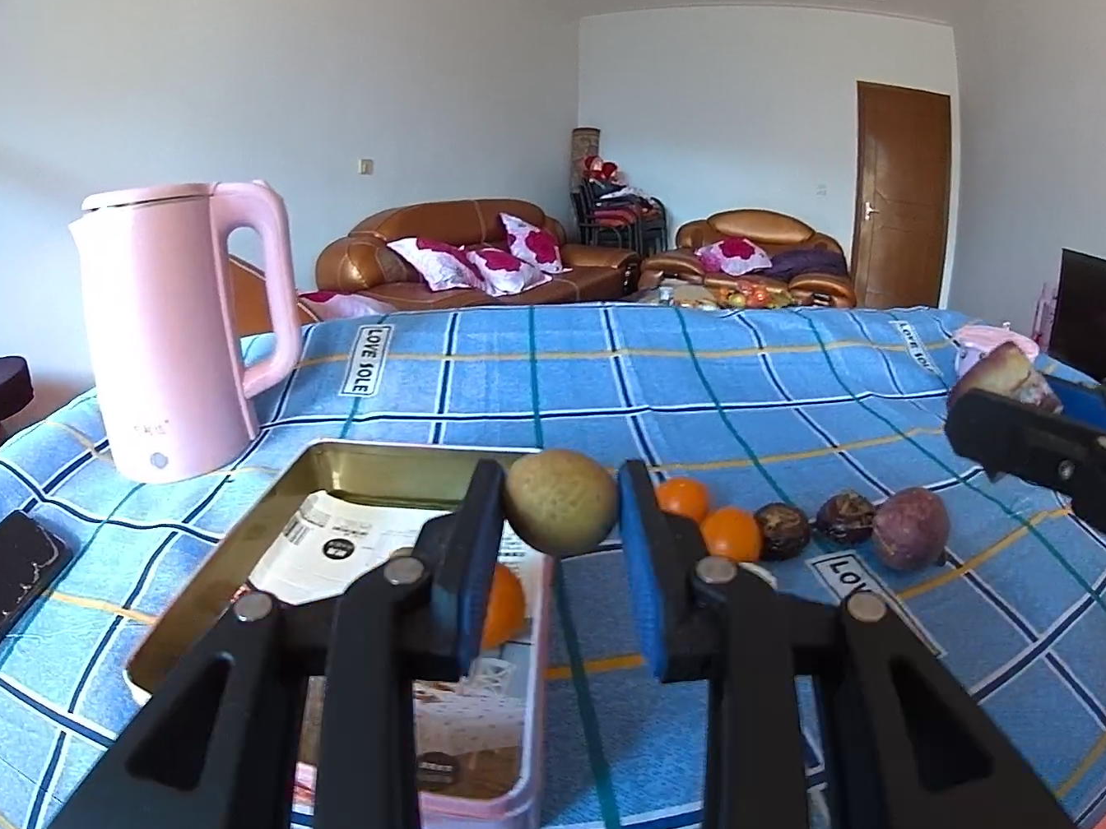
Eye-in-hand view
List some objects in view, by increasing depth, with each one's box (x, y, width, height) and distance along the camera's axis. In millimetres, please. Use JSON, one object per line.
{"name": "small orange fruit", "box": [481, 563, 45, 87], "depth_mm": 182}
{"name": "small orange fruit", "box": [701, 507, 61, 55], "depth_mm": 230}
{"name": "dark wrinkled fruit", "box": [755, 502, 56, 59], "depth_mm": 242}
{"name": "dark wrinkled fruit", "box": [816, 490, 60, 55], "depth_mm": 246}
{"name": "small orange fruit", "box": [655, 477, 54, 47], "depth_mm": 264}
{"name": "pink electric kettle", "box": [70, 181, 230, 302], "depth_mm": 282}
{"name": "brown leather sofa", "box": [315, 199, 324, 111], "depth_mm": 2303}
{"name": "pink floral pillow", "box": [387, 238, 99, 53], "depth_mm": 2320}
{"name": "pink floral pillow", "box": [467, 247, 84, 51], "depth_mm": 2618}
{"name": "pink floral pillow", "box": [500, 213, 66, 62], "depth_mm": 3169}
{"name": "pink floral pillow", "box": [695, 237, 77, 39], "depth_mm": 3352}
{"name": "brown leather sofa", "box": [639, 209, 218, 99], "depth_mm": 3604}

